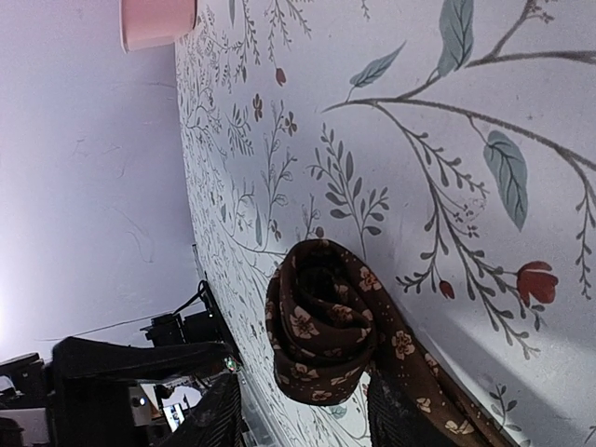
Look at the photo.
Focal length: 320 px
Q: If I'm looking through this camera, how far away is the spot at pixel (45, 57) in metres?
A: 0.394 metres
Q: How far into the scene is the spot at pixel (449, 184), counting from the camera in metres?
A: 0.080 metres
Q: With the spot at pixel (509, 14) as zero, what's the depth of the spot at pixel (441, 222) in metres?
A: 0.036 metres
Q: In this image, is the spot at pixel (82, 429) over 0.21 metres away from the camera? Return a boolean.
A: false
Q: How much is the distance from the spot at pixel (82, 429) to the spot at pixel (449, 184) in metres?
A: 0.177 metres
